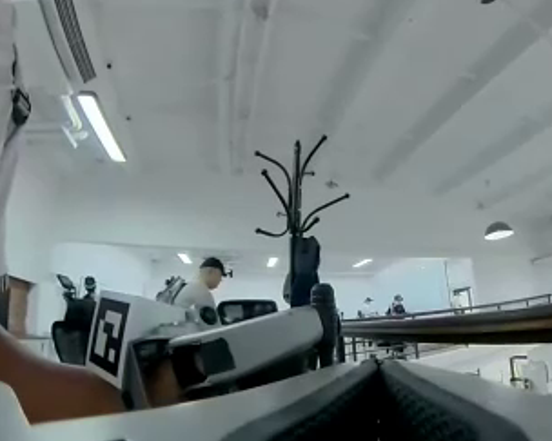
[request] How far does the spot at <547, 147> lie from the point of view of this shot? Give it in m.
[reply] about 3.5 m
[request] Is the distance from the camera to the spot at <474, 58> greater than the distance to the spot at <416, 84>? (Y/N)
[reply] N
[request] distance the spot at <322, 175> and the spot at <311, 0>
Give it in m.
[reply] about 3.5 m
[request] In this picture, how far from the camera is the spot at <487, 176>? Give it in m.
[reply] about 4.7 m
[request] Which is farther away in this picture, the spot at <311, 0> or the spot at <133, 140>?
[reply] the spot at <133, 140>
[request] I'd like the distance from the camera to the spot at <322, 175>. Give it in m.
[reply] about 5.7 m
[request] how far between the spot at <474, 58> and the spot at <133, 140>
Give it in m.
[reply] about 5.5 m
